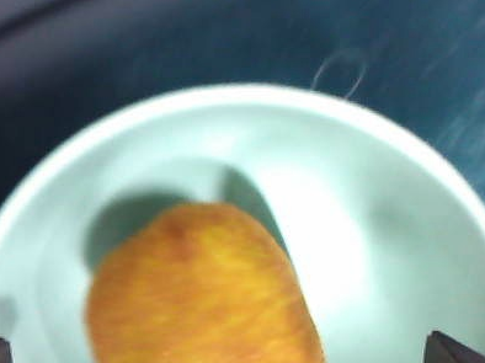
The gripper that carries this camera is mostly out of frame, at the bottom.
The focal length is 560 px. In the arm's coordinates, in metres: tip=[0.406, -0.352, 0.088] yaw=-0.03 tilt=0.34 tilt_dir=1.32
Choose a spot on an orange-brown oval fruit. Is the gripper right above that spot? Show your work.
Orange-brown oval fruit: at (204, 339)
Spot straight below the gripper: (222, 340)
Gap right in the image ≈ -0.004 m
Gap up in the image ≈ 0.000 m
Image right, in the arm's axes = (cos(yaw), sin(yaw)) = (cos(-0.03), sin(-0.03)) = (1.000, -0.030)
Image up, in the arm's axes = (-sin(yaw), cos(yaw)) = (0.030, 1.000)
Move = gap right × image right + gap up × image up = -0.004 × (1.000, -0.030) + 0.000 × (0.030, 1.000) = (-0.004, 0.000) m
New position = tip + move = (0.406, -0.352) + (-0.004, 0.000) = (0.402, -0.352) m
Length of the move = √((-0.004)² + 0.000²) = 0.004 m
Lined up (within 0.02 m)? 0.004 < 0.02, so yes
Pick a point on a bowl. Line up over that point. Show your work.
Bowl: at (401, 257)
Spot straight below the gripper: (222, 340)
Gap right in the image ≈ 0.057 m
Gap up in the image ≈ 0.015 m
Image right, in the arm's axes = (cos(yaw), sin(yaw)) = (cos(-0.03), sin(-0.03)) = (1.000, -0.030)
Image up, in the arm's axes = (-sin(yaw), cos(yaw)) = (0.030, 1.000)
Move = gap right × image right + gap up × image up = 0.057 × (1.000, -0.030) + 0.015 × (0.030, 1.000) = (0.057, 0.013) m
New position = tip + move = (0.406, -0.352) + (0.057, 0.013) = (0.463, -0.339) m
Length of the move = √(0.057² + 0.013²) = 0.058 m
Lined up before the move (within 0.02 m)? 0.058 ≥ 0.02, so no
